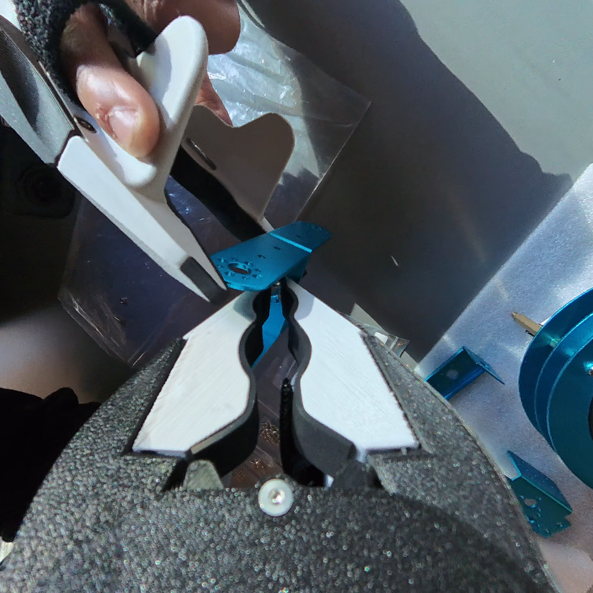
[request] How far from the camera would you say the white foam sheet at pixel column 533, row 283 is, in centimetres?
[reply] 20cm.
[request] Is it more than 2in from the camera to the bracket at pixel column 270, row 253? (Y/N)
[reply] Y.
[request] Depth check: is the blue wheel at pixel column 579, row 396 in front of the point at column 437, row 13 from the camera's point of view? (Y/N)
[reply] Y.
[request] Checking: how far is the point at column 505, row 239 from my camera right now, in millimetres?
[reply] 200mm.
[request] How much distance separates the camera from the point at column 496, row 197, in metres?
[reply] 0.20m.
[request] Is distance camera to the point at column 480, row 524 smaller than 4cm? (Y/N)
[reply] N.
